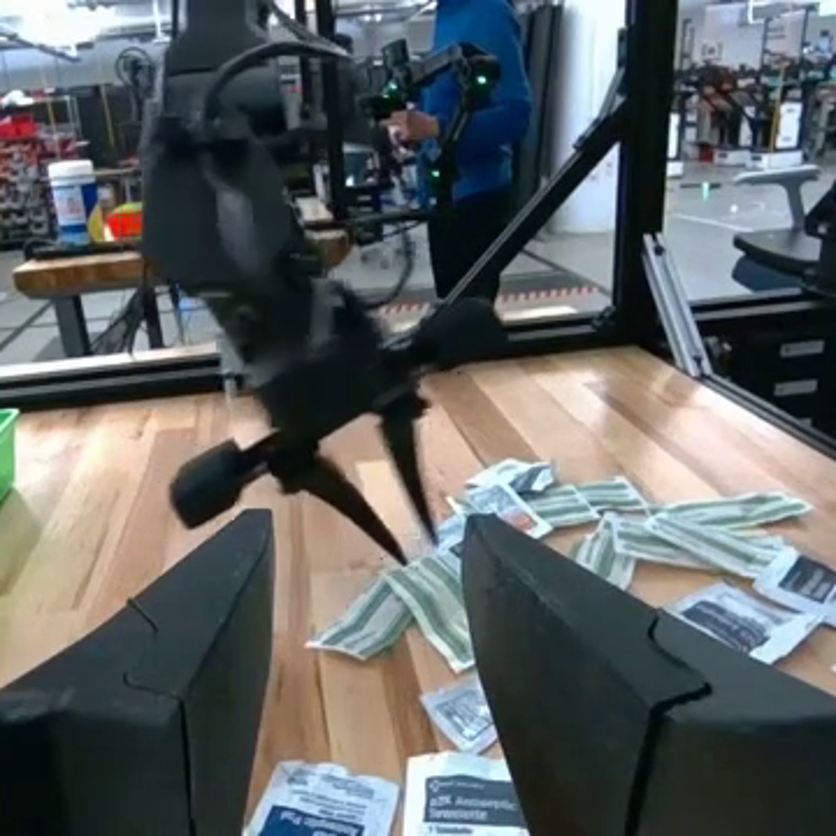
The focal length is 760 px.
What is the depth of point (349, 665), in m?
0.364
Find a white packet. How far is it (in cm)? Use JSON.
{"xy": [321, 800], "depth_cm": 29.2}
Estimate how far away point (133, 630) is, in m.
0.069
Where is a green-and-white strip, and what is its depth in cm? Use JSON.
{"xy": [372, 623], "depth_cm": 39.2}
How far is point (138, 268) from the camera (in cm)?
182.7
